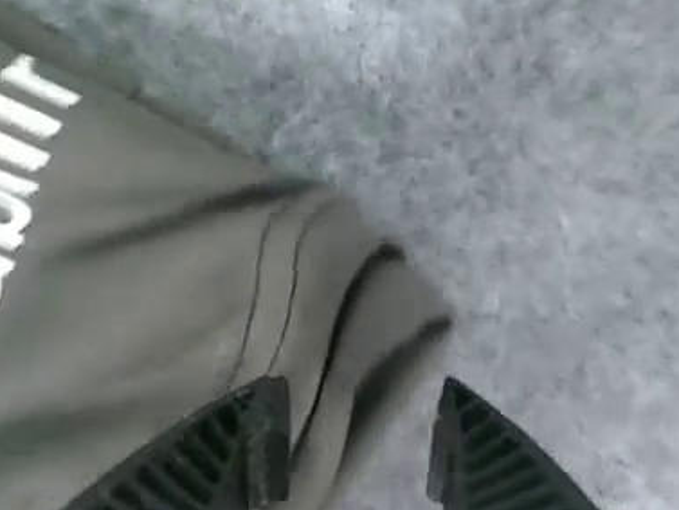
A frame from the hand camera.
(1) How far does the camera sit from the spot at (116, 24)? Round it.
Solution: Depth: 6 inches.
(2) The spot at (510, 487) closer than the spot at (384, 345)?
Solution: Yes
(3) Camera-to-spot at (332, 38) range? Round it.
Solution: 6 inches from the camera.
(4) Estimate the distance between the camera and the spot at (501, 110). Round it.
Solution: Approximately 7 inches.
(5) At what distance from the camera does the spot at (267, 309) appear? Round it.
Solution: The spot at (267, 309) sits about 6 inches away.
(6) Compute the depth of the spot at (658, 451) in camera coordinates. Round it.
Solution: I'd say 8 inches.
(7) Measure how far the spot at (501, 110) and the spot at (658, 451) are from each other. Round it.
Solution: 4 inches
